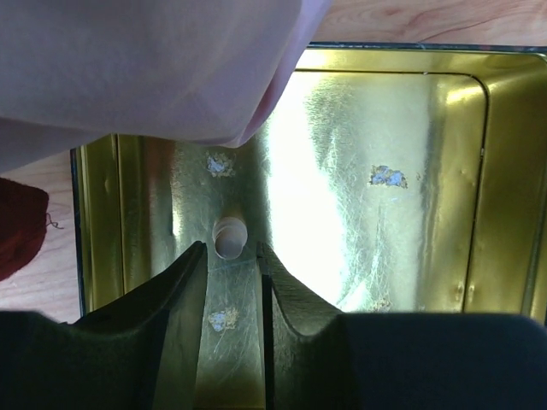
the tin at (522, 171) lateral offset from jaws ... Right by 11.6 cm
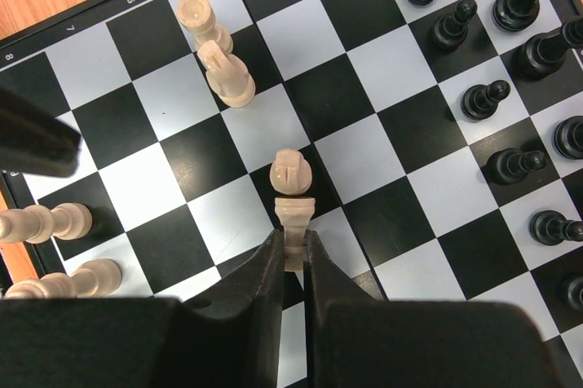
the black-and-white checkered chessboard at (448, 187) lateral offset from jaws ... Right by 6.9 cm
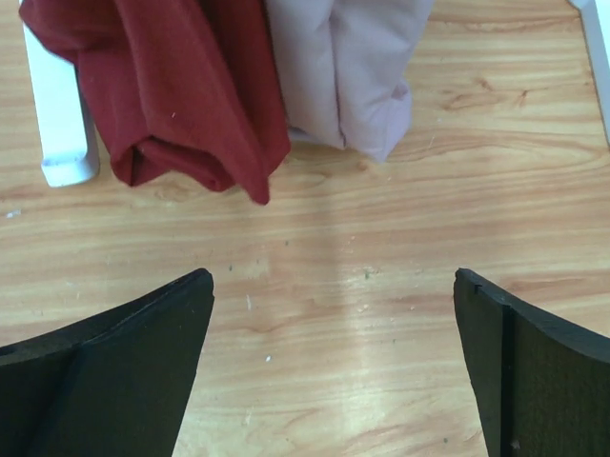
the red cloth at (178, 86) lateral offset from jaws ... Left by 6.6 cm
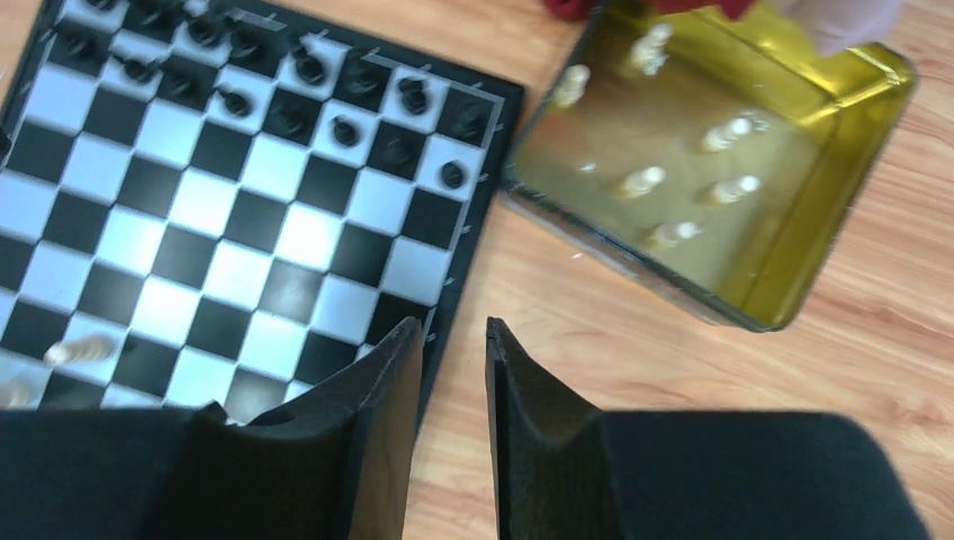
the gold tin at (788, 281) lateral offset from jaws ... Right by 18.1 cm
